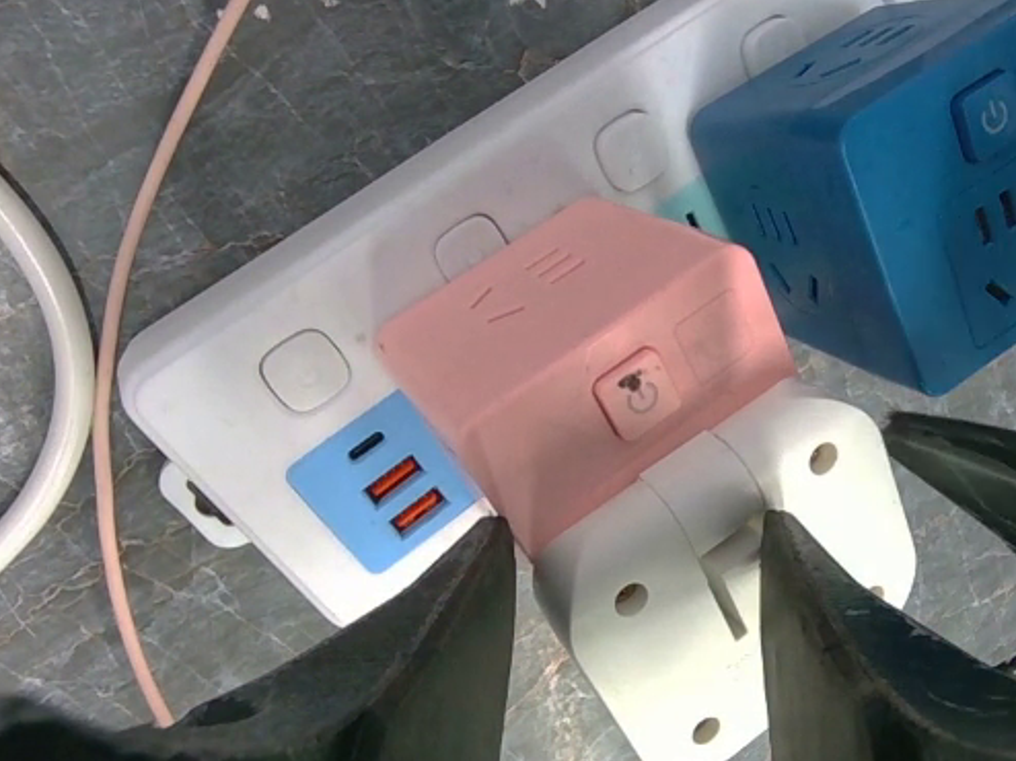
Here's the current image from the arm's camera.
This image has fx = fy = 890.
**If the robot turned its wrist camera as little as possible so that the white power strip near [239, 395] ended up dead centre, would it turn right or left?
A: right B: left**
B: left

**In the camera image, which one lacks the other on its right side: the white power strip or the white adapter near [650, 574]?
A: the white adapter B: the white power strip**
A: the white adapter

